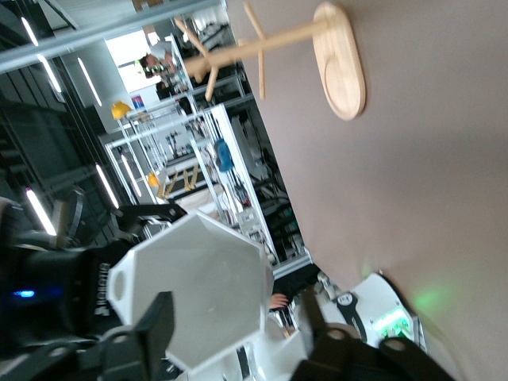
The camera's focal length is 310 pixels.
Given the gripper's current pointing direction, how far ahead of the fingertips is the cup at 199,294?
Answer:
2.6 centimeters
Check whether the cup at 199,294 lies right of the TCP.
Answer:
no
